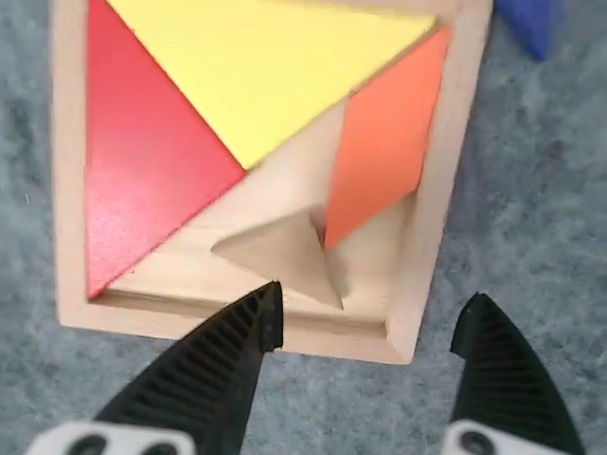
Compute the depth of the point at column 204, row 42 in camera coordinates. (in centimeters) approx. 12.6 centimeters
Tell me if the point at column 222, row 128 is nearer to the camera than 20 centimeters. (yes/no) yes
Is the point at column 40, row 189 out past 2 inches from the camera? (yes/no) yes
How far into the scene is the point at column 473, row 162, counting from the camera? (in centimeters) approx. 14.2 centimeters
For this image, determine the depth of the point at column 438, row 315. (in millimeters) approx. 157 millimeters
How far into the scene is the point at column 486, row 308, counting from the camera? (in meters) approx. 0.111 meters
